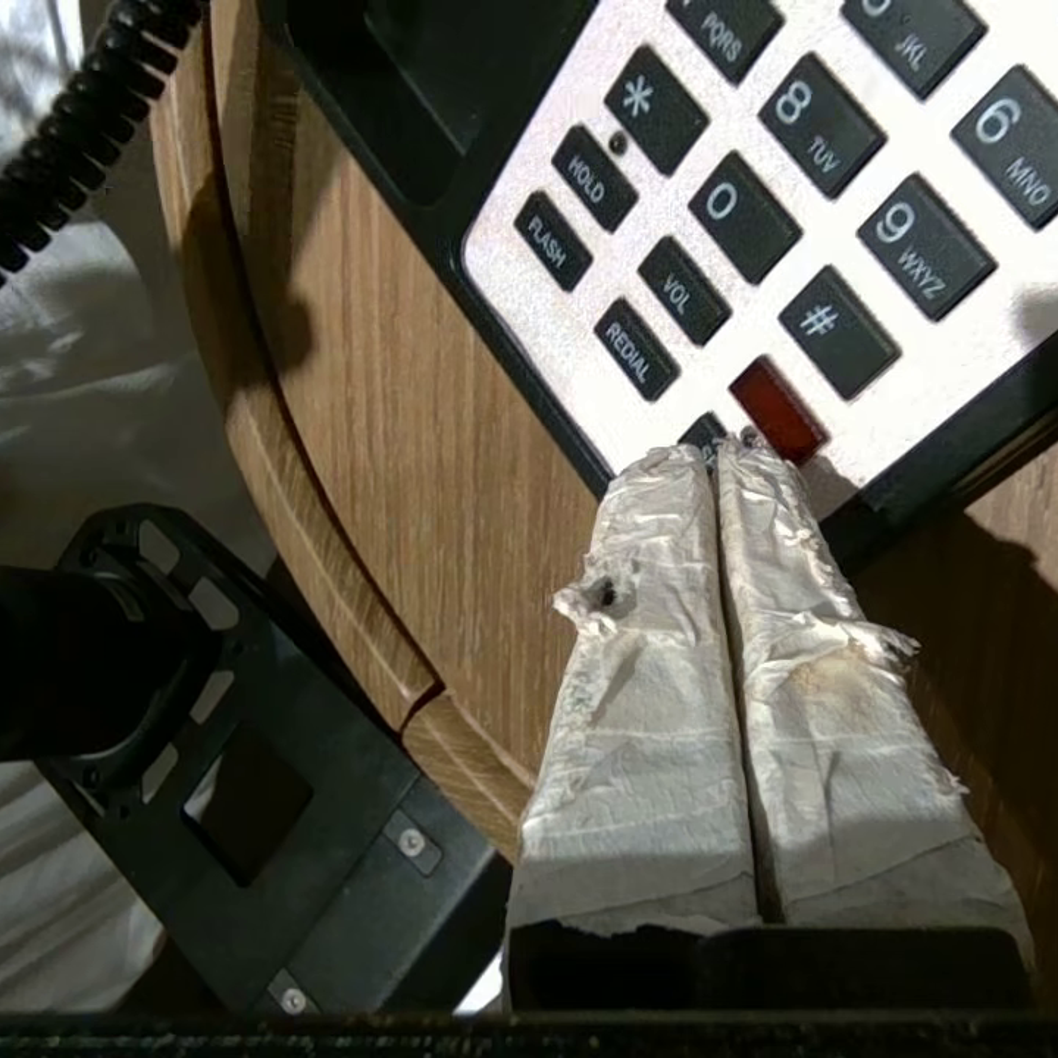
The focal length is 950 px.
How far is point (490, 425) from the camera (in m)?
0.206
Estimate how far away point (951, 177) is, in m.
0.114
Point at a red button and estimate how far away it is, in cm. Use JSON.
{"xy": [763, 394], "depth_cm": 13.9}
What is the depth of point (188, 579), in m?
0.448
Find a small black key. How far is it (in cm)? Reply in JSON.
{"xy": [1017, 134], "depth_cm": 10.8}
